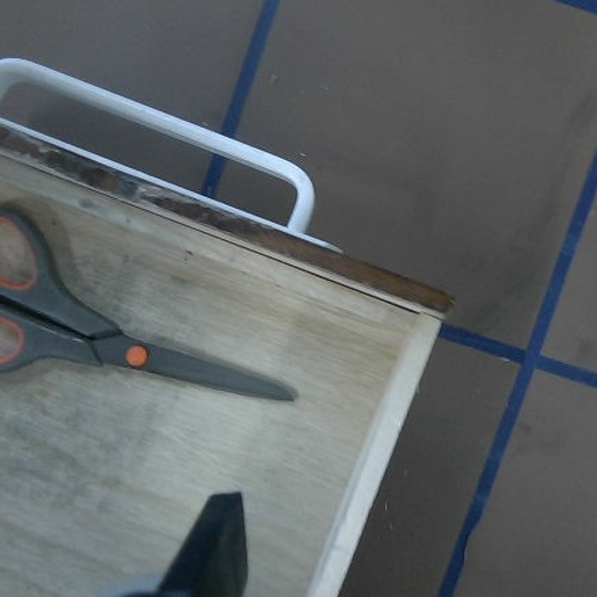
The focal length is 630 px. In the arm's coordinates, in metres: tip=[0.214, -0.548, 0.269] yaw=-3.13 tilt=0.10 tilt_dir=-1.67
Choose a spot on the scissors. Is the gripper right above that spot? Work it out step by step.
Scissors: pixel (19, 318)
Where the gripper would land: (412, 406)
Error right in the picture ≈ -0.190 m
Error up in the picture ≈ 0.041 m
Picture right, in the arm's axes = (cos(yaw), sin(yaw)) = (cos(-3.13), sin(-3.13)) = (-1.000, -0.012)
Picture up, in the arm's axes = (-sin(yaw), cos(yaw)) = (0.012, -1.000)
Move = error right * picture right + error up * picture up = -0.190 * (-1.000, -0.012) + 0.041 * (0.012, -1.000) = (0.190, -0.039) m
Target = tip + move = (0.214, -0.548) + (0.190, -0.039) = (0.404, -0.587) m
Distance to move = sqrt(0.190^2 + (-0.039)^2) = 0.194 m
Lined up (within 0.02 m)? 0.194 >= 0.02, so no
